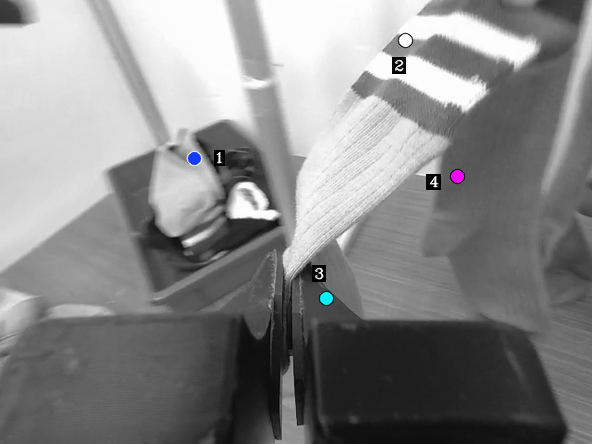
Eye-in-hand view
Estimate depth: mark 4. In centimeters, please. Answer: 23.2cm
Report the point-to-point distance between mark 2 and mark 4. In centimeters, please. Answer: 11.8cm
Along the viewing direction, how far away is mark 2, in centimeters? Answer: 14.0cm
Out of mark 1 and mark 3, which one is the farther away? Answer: Mark 1
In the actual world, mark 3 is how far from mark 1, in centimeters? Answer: 41.6cm
